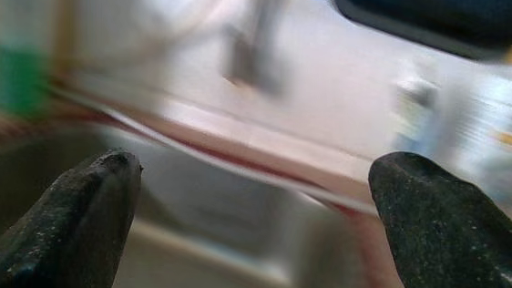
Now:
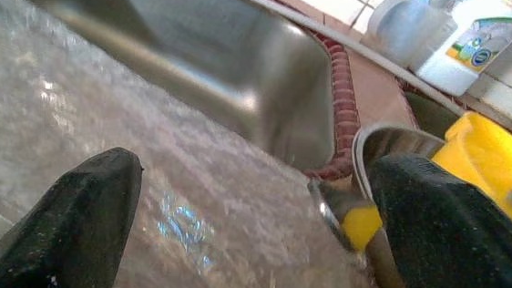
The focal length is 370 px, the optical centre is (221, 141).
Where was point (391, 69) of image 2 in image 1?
hidden
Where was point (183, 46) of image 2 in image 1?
[205, 226]
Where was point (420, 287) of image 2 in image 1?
on the gripper
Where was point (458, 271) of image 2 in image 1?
on the gripper
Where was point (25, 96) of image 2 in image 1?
out of view
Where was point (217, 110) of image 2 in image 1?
[247, 286]
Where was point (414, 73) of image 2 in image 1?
hidden
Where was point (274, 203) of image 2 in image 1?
out of view
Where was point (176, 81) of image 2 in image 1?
[202, 261]
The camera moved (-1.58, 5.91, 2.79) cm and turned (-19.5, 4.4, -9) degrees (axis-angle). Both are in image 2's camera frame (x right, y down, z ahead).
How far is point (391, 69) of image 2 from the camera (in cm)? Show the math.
Match in image 1: hidden, so can't triangulate
Depth by eye ≈ 41.2 cm
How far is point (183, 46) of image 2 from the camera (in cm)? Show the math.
Match in image 1: (205, 226)
Lens distortion: small
Without the rotation = (205, 226) rotated by (19.5, -4.4, 9) degrees = (174, 93)
Disparity in y = 93 − 46 = 47 px
Pixels from centre = 93 − 141 = -48 px
Depth = (focal length × move down − pixels from centre × move ahead) / disparity = (370 × 5.91 − (-48) × 2.79) / 47 = (2186.7 − (-133.92)) / 47 = 2320.62 / 47 = 49.4 cm
